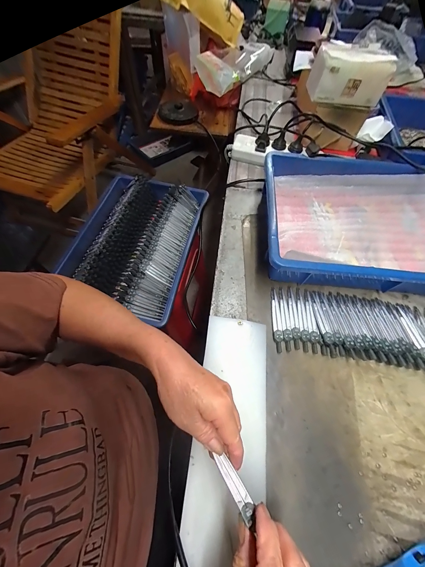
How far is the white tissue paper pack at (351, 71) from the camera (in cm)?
51.5
